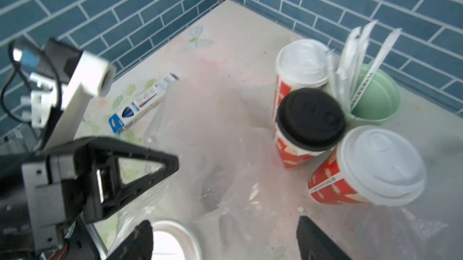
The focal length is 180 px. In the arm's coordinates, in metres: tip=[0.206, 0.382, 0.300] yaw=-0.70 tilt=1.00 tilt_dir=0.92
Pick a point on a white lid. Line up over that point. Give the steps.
White lid: at (382, 163)
Where the gripper would land: (232, 234)
Offset right in the picture: about 0.182 m
Offset up in the picture: about 0.066 m
Picture right, in the arm's axes = (cos(yaw), sin(yaw)) = (cos(-0.70), sin(-0.70)) = (0.765, -0.644)
Picture up, in the arm's axes = (-sin(yaw), cos(yaw)) = (0.644, 0.765)
Move = offset right * picture right + offset up * picture up = 0.182 * (0.765, -0.644) + 0.066 * (0.644, 0.765) = (0.182, -0.067) m
Goal = tip + move = (0.206, 0.382) + (0.182, -0.067) = (0.388, 0.315) m
Distance to move = sqrt(0.182^2 + (-0.067)^2) = 0.194 m
Lined up already (within 0.02 m)? 0.194 >= 0.02, so no
